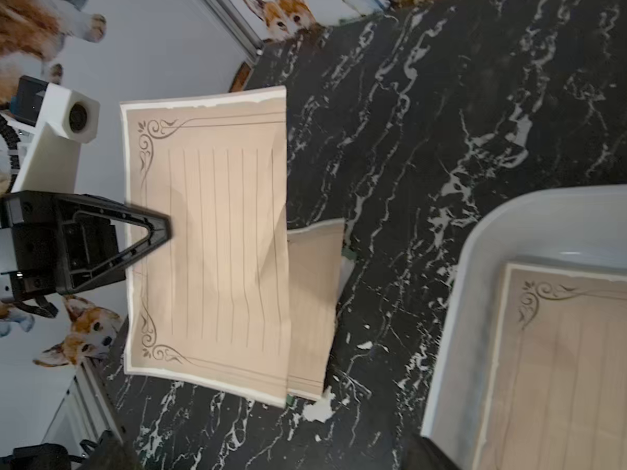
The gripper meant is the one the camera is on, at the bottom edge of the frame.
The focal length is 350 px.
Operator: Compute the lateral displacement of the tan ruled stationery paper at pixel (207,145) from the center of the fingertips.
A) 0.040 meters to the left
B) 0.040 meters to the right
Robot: A
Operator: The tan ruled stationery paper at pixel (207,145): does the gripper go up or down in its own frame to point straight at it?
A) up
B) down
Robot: A
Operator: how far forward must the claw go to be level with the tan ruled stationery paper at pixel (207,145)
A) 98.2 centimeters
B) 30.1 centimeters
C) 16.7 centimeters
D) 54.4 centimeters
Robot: C
